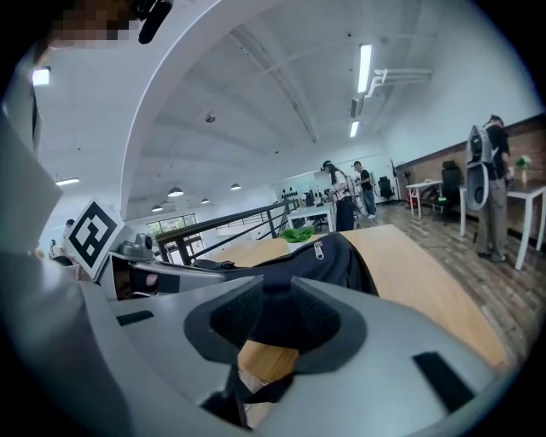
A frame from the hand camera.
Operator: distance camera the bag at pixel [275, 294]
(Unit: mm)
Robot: Roughly 201 mm.
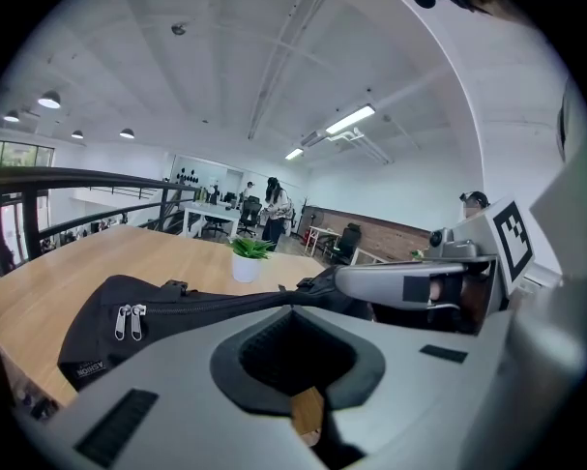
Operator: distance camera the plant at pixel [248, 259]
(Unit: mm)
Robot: Roughly 429 mm.
